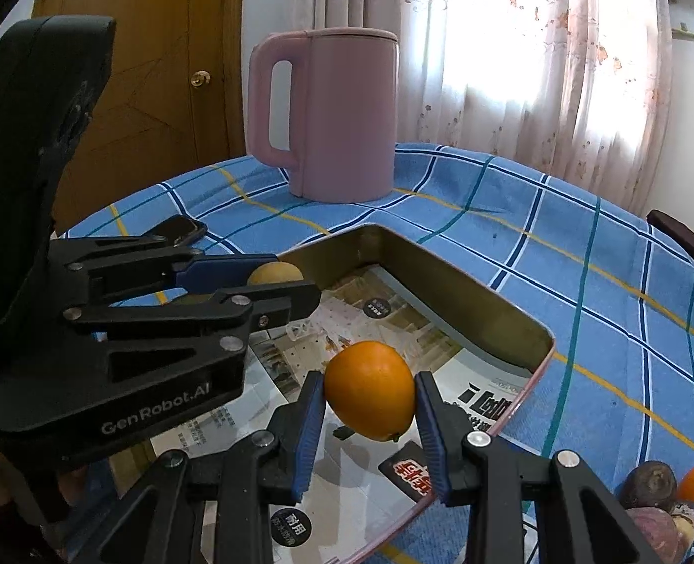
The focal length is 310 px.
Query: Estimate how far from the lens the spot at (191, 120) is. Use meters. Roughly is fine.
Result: ~0.79 meters.
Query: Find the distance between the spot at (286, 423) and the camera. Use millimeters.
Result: ~83 millimeters.
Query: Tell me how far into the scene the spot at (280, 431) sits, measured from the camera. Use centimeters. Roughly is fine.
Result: ~8 centimeters.
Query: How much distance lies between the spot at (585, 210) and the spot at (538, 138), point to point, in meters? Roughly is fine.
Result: ~1.07 meters.
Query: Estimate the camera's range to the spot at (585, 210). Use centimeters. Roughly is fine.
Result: ~27 centimeters.
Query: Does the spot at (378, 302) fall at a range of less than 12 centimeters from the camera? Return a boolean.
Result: False
